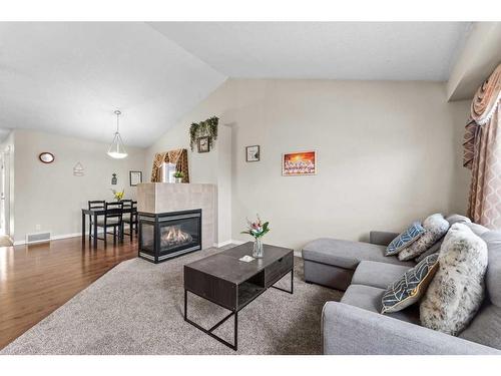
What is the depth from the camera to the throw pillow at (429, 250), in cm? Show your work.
Edges: (414, 261), (443, 238)
Actual size across the view ≈ 33.9 cm
Size in the image = √((443 − 414)² + (261 − 238)²) = 37 px
Focal length ≈ 220 px
Depth = focal length × actual size / size in the image = 220 × 33.9 / 37 = 201.6 cm
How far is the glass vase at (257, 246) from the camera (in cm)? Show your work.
Edges: (257, 237), (257, 258)
Actual size across the view ≈ 20.2 cm
Size in the image = 258 − 237 = 21 px
Depth = focal length × actual size / size in the image = 220 × 20.2 / 21 = 211.6 cm
